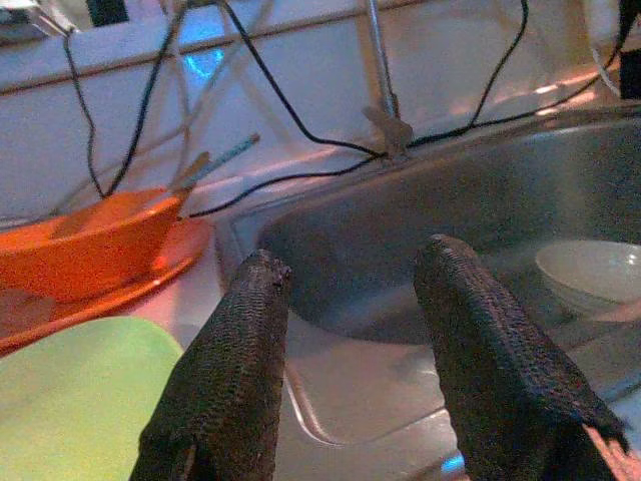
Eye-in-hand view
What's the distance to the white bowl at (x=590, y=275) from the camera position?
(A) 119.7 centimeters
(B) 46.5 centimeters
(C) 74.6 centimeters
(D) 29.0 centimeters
B
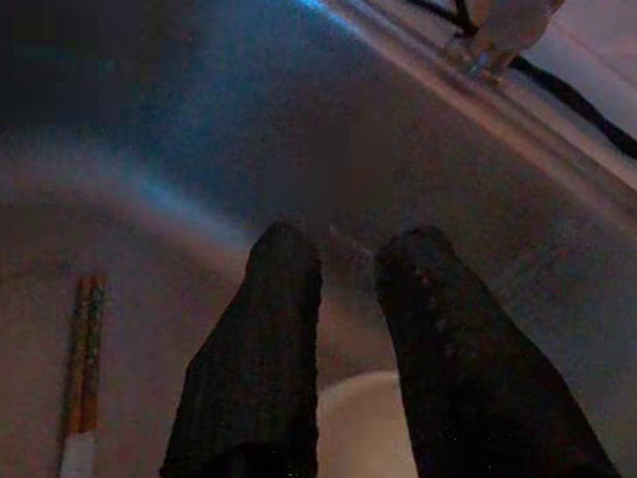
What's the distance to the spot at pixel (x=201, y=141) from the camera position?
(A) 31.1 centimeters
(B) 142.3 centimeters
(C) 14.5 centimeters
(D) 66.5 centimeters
A
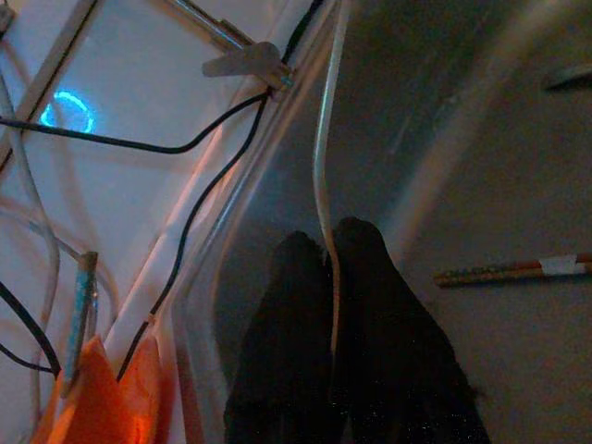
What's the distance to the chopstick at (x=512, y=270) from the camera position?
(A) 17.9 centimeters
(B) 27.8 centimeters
B
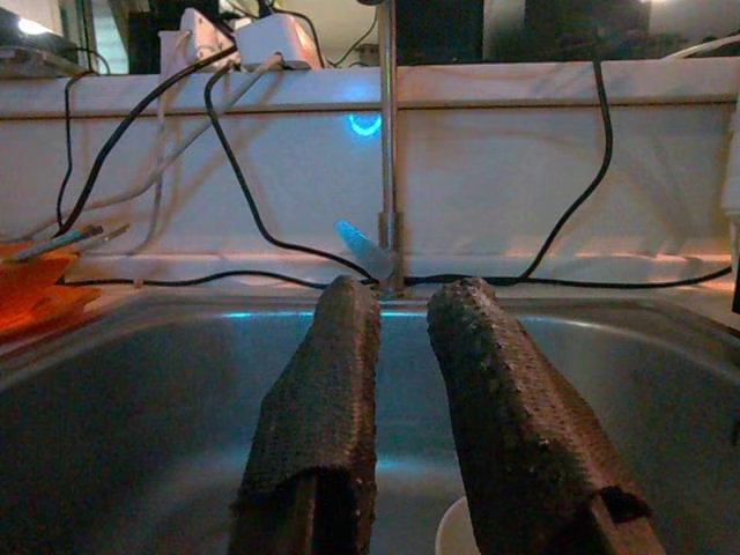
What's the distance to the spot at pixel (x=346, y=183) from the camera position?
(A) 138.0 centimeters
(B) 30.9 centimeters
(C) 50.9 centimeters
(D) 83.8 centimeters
C
